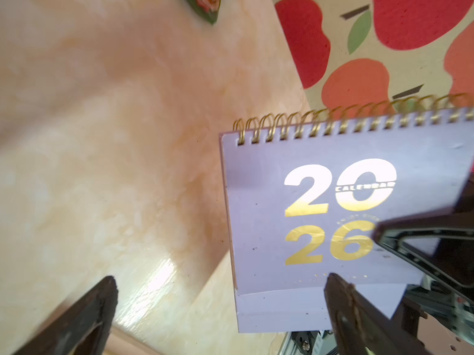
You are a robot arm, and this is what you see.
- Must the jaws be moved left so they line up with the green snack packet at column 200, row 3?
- yes
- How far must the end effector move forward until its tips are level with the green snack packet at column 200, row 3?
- approximately 25.9cm
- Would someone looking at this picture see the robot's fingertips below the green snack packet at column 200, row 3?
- yes
